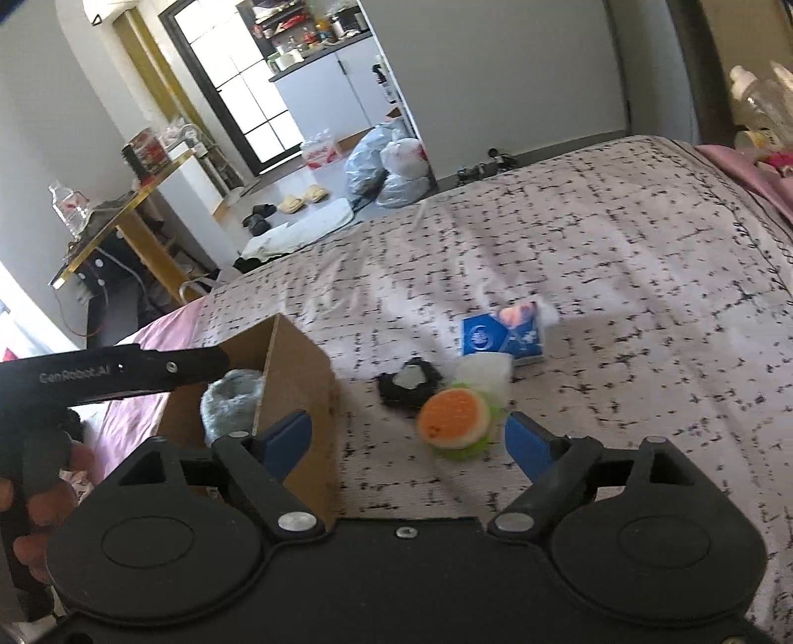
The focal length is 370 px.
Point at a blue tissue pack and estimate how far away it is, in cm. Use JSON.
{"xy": [513, 332], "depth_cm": 30.5}
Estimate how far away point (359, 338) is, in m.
0.411
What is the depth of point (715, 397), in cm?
21.1
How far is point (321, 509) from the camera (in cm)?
24.5
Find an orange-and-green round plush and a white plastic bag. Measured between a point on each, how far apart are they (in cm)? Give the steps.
Orange-and-green round plush: pixel (455, 419), depth ≈ 25.6 cm
White plastic bag: pixel (403, 157), depth ≈ 143.2 cm
Gap in the image plane ≈ 77.2 cm
Depth gap = 143.2 - 25.6 = 117.6 cm
Distance = sqrt(gap in the image plane^2 + depth gap^2) = sqrt(77.2^2 + 117.6^2) = 140.7 cm
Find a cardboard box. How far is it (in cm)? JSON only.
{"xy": [298, 376], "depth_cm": 29.9}
